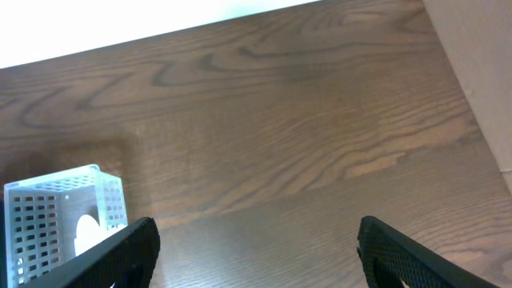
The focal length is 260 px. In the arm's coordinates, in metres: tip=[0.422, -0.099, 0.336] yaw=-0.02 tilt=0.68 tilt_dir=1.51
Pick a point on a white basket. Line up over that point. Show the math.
White basket: at (49, 199)
Where the gripper would land: (247, 214)
Error right in the picture ~ -0.311 m
Error up in the picture ~ 0.021 m
Picture right, in the arm's axes = (cos(yaw), sin(yaw)) = (cos(-0.02), sin(-0.02)) = (1.000, -0.020)
Picture up, in the arm's axes = (-sin(yaw), cos(yaw)) = (0.020, 1.000)
Move = error right * picture right + error up * picture up = -0.311 * (1.000, -0.020) + 0.021 * (0.020, 1.000) = (-0.311, 0.027) m
Target = tip + move = (0.422, -0.099) + (-0.311, 0.027) = (0.111, -0.072) m
Distance to move = sqrt((-0.311)**2 + 0.027**2) = 0.312 m
Lined up to begin with (within 0.02 m)? 0.312 >= 0.02, so no
